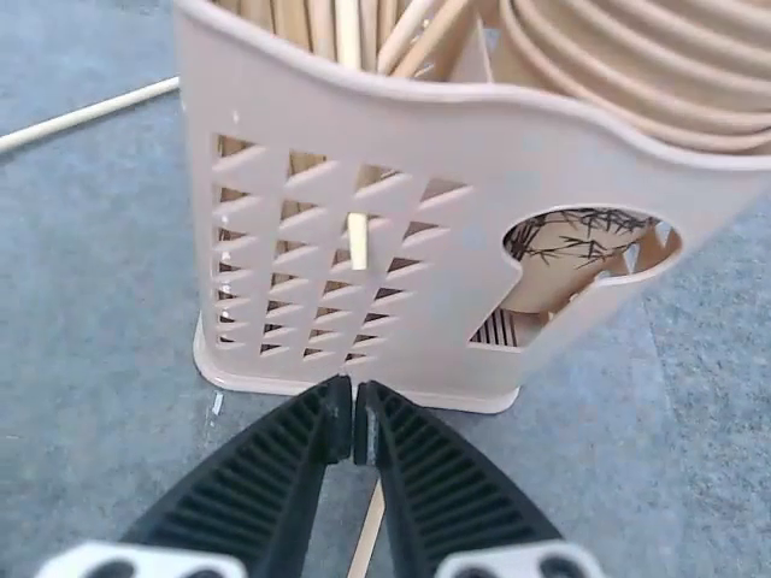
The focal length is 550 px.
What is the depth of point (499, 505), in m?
0.09
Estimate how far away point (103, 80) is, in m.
0.29
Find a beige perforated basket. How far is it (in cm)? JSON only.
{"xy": [477, 157], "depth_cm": 11.7}
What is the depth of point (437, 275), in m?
0.16
